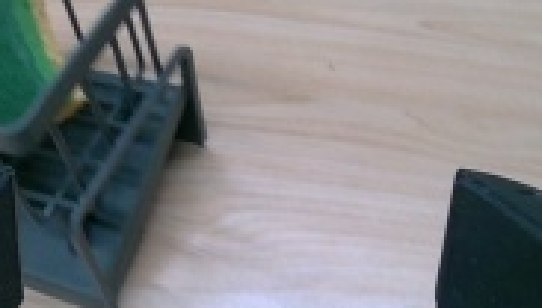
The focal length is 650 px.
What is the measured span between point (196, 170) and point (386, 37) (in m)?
0.12

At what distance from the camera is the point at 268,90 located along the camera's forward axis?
1.041ft

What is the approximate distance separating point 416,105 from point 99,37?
0.527ft

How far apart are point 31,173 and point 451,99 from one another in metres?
0.19

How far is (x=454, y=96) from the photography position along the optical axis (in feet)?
1.00

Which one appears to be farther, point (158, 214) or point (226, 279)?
point (158, 214)

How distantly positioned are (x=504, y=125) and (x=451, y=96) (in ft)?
0.09

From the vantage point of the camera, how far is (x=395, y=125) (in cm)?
29.6

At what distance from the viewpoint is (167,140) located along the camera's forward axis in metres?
0.26

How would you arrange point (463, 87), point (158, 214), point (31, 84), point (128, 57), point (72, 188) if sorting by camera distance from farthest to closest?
point (128, 57) > point (463, 87) > point (158, 214) > point (72, 188) > point (31, 84)

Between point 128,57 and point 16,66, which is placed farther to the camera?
point 128,57

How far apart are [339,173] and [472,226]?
0.614 feet

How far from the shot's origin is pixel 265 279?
24.9cm

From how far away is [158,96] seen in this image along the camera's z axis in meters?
0.25

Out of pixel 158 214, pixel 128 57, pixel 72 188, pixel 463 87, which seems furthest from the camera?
pixel 128 57

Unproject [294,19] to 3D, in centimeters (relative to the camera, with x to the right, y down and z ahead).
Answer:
(1.1, -7.1, 35.2)

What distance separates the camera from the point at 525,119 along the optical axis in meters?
0.29

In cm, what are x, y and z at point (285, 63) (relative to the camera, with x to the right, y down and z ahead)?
(0.6, -4.5, 32.9)

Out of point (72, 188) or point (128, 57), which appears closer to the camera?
point (72, 188)

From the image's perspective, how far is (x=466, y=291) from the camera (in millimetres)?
95

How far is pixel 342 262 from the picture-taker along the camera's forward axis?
25.3 cm

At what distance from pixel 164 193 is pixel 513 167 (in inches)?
5.70

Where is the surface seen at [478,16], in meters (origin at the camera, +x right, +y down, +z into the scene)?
(0.101, -0.068, 0.340)
